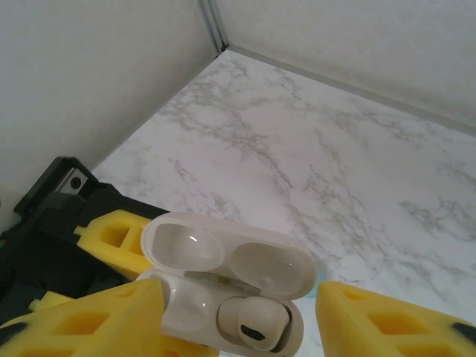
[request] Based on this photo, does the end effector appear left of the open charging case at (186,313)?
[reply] no
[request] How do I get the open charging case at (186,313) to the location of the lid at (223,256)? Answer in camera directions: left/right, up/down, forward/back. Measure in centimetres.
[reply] 1.2 centimetres right, 1.9 centimetres up, 0.0 centimetres forward
